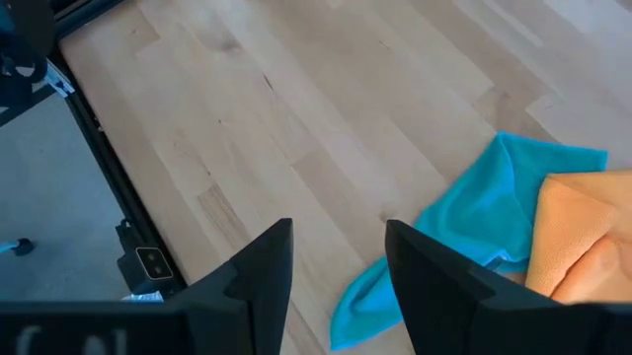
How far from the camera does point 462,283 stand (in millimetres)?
63

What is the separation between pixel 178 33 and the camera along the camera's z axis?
0.500 meters

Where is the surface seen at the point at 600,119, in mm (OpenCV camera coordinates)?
(357, -71, 396)

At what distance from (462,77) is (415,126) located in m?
0.098

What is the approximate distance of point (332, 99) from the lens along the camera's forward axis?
1.449 ft

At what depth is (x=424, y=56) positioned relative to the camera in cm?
44.5

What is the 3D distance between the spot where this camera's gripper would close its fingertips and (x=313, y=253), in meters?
0.288

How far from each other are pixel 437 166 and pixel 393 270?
0.335 meters

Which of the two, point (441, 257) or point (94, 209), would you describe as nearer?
point (441, 257)

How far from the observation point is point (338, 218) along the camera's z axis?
0.396 metres

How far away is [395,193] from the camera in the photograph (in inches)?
15.62

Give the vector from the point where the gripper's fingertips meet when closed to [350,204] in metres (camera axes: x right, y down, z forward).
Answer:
(0.033, 0.016, 0.290)

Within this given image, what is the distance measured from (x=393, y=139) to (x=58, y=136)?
1650 millimetres

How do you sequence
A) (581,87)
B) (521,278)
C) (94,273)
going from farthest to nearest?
(94,273) > (581,87) > (521,278)

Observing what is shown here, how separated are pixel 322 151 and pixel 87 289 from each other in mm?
1325

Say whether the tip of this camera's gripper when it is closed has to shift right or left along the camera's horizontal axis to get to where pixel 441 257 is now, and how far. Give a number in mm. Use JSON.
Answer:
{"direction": "right", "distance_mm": 19}

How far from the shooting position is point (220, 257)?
398mm

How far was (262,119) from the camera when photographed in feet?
1.455

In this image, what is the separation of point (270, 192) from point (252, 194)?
2.4 cm

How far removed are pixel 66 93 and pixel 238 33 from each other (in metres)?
0.279

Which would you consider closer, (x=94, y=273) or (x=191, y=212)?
(x=191, y=212)

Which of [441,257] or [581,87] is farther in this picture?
[581,87]

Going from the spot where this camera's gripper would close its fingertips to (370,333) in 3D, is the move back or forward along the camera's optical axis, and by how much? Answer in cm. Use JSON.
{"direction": "forward", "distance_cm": 23.4}

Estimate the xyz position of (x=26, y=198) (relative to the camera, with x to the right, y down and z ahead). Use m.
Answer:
(-1.266, 0.097, 1.388)

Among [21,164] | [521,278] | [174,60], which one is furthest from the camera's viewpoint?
[21,164]

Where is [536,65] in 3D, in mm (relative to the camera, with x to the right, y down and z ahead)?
(297, -149, 424)

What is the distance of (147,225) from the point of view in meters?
0.416
